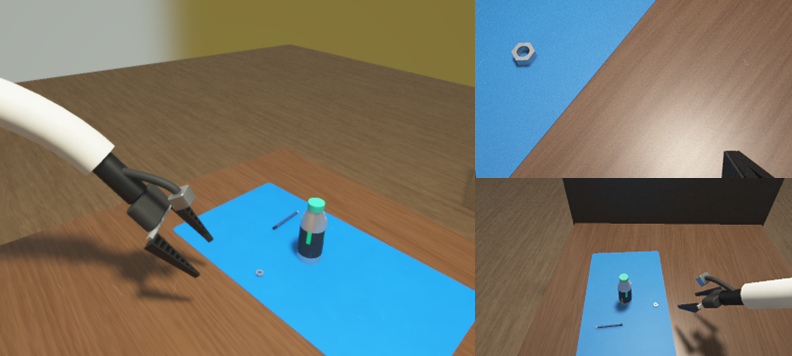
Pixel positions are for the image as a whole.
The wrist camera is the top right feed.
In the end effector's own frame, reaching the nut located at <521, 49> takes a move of 5.4 cm to the left, 1.6 cm up and 11.6 cm forward.
